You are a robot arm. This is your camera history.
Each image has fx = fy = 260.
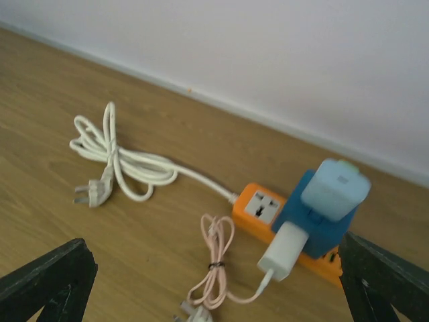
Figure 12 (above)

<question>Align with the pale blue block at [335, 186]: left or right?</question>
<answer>Right</answer>
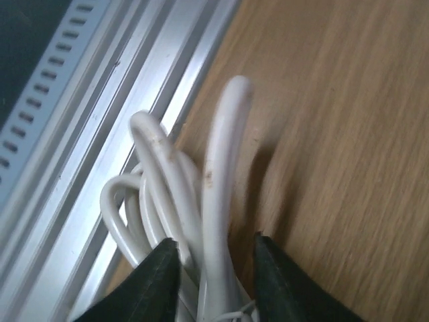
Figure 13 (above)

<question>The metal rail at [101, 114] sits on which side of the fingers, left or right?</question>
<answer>Left</answer>
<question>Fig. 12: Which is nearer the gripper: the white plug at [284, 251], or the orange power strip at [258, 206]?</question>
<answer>The white plug</answer>
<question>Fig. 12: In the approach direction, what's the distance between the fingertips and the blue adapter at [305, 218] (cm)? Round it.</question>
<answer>12 centimetres</answer>
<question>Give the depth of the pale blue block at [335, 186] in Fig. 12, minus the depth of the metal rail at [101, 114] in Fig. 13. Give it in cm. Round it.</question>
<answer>5 centimetres</answer>
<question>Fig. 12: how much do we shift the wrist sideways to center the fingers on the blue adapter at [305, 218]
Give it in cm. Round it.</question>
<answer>8 centimetres right</answer>
